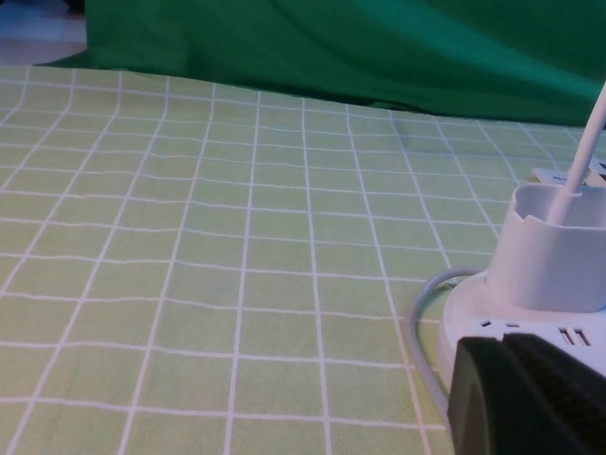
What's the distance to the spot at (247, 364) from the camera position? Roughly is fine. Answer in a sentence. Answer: It's 317 millimeters away.
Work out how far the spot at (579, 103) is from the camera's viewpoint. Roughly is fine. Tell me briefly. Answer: Depth: 632 millimeters.
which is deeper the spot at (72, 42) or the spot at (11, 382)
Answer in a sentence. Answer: The spot at (72, 42) is farther.
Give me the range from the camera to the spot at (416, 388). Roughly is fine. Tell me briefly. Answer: Maybe 313 millimeters.
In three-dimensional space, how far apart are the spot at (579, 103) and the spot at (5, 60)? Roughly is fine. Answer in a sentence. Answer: The distance is about 678 millimeters.
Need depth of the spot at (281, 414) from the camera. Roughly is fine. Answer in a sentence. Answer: The depth is 291 millimeters.
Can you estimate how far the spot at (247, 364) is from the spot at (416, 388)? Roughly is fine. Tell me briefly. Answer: Roughly 94 millimeters in a straight line.
